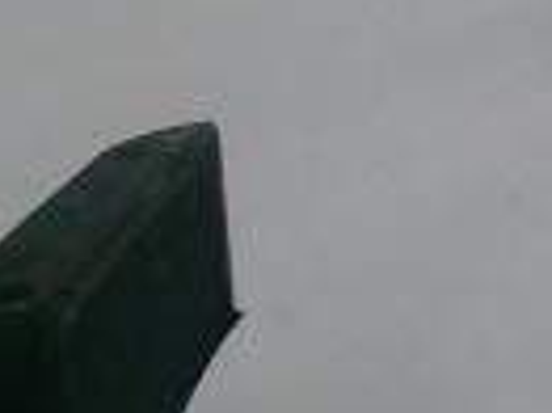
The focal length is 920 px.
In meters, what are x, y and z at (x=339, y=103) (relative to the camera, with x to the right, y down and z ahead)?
(0.018, -0.028, 0.254)

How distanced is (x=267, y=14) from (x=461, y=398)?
14.7cm

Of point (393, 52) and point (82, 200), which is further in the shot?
point (393, 52)

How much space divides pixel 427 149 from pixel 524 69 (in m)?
0.043

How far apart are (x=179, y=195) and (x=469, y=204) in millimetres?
143

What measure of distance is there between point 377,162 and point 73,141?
0.081 metres

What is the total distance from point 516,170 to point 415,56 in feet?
0.178

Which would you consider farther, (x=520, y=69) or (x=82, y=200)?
(x=520, y=69)

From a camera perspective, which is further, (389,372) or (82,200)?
(389,372)

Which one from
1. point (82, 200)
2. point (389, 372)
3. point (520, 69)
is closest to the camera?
point (82, 200)

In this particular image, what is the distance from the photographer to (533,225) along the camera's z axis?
0.214 m

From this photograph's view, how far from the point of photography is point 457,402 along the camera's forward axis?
0.610 feet

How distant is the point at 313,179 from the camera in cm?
23.5

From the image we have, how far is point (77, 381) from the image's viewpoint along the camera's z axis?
73mm

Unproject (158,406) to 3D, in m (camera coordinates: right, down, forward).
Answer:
(-0.010, 0.018, 0.088)

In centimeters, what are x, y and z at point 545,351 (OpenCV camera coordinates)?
(5.7, 3.1, 19.0)

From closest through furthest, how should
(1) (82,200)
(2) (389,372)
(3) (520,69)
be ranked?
(1) (82,200) < (2) (389,372) < (3) (520,69)

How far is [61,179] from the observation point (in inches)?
9.78

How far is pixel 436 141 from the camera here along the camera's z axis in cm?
23.8

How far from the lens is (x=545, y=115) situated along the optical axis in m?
0.238

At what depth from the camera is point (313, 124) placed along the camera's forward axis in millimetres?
250

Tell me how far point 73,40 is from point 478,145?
0.130 m

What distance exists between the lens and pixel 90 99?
269 mm
